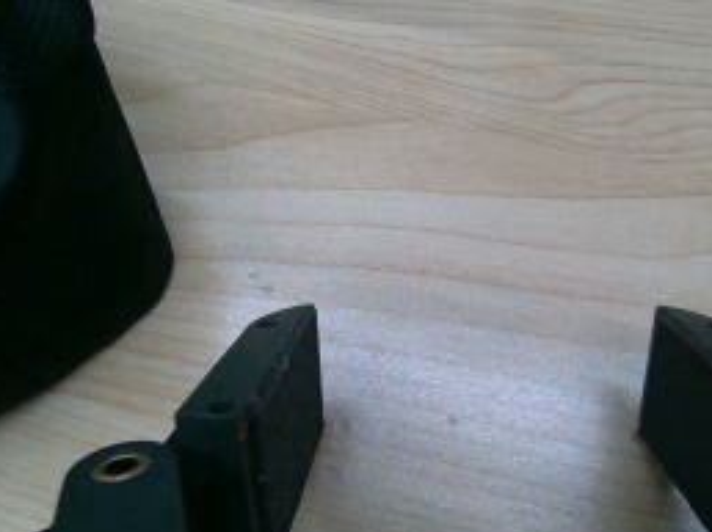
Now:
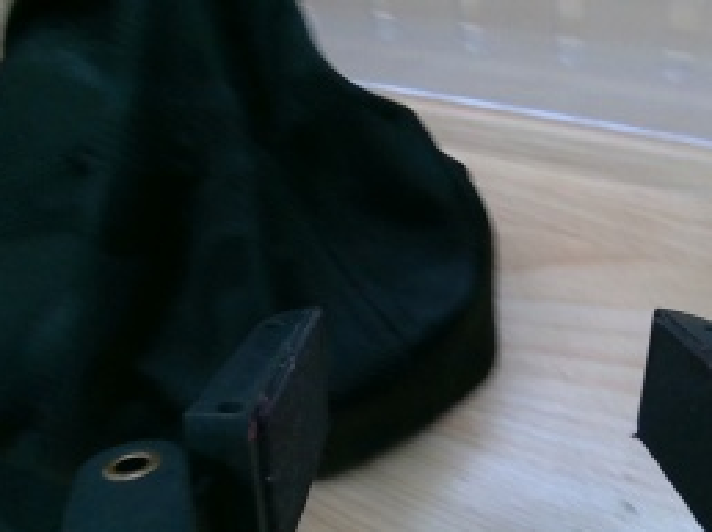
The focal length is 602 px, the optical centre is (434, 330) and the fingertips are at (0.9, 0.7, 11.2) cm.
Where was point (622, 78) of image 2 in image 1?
out of view
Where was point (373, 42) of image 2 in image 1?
out of view
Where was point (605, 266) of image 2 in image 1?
[341, 134]
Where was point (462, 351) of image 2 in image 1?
[97, 269]
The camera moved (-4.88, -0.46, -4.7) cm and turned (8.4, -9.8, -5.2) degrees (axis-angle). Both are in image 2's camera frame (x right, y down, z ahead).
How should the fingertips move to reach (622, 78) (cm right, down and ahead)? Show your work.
In image 1: out of view, so can't triangulate
Estimated depth ≈ 21.9 cm
Right of the camera = (x − centre x) × depth / focal length = (622 − 434) × 21.9 / 602 = 6.8 cm
Down from the camera = (y − centre y) × depth / focal length = (78 − 330) × 21.9 / 602 = -9.2 cm
Offset = (right, down, depth) − fingertips = (6.8, -9.2, 21.9) − (0.9, 0.7, 11.2) = (5.9, -9.9, 10.7) cm
Between the fingers? no
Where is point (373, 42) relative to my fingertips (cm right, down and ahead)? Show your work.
In image 1: out of view, so can't triangulate
Estimated depth ≈ 25.3 cm
Right of the camera = (x − centre x) × depth / focal length = (373 − 434) × 25.3 / 602 = -2.6 cm
Down from the camera = (y − centre y) × depth / focal length = (42 − 330) × 25.3 / 602 = -12.1 cm
Offset = (right, down, depth) − fingertips = (-2.6, -12.1, 25.3) − (0.9, 0.7, 11.2) = (-3.5, -12.8, 14.1) cm
Between the fingers? no
